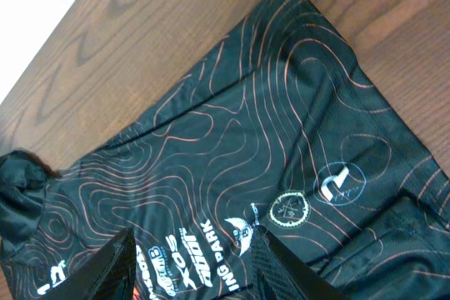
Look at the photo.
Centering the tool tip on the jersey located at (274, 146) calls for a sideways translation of 0.085 meters right.
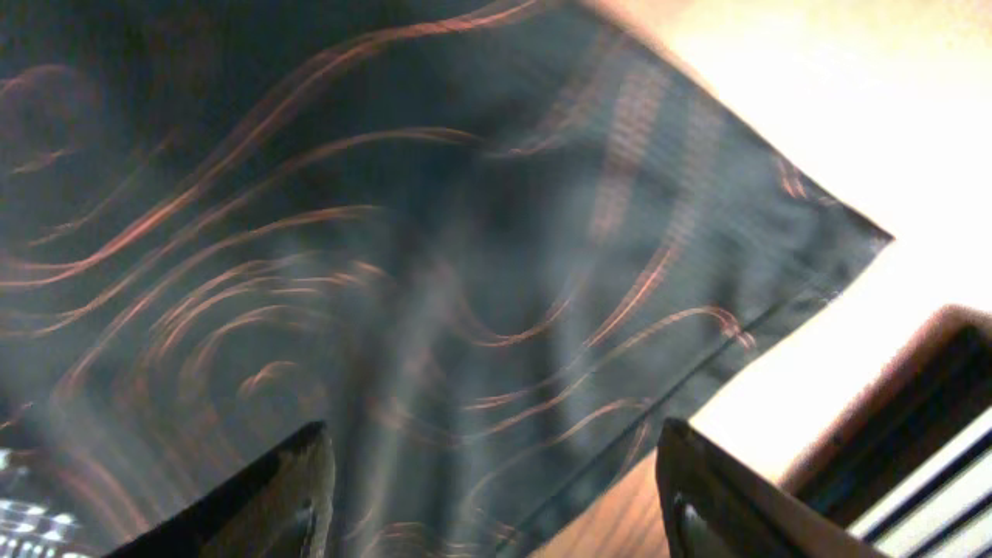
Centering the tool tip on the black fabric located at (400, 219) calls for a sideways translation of 0.023 meters left.
